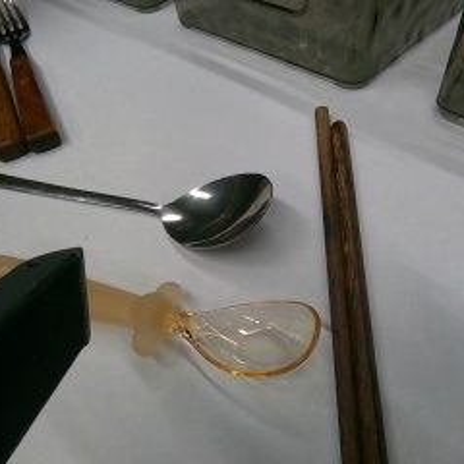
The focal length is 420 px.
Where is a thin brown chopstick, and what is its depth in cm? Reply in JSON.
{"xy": [362, 439], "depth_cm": 11.4}
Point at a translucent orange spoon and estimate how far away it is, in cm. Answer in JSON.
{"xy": [254, 339], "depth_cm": 13.6}
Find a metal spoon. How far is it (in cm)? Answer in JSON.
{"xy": [211, 215], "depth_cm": 15.6}
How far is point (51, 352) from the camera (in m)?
0.074
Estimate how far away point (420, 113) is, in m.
0.203
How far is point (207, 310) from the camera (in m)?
0.146
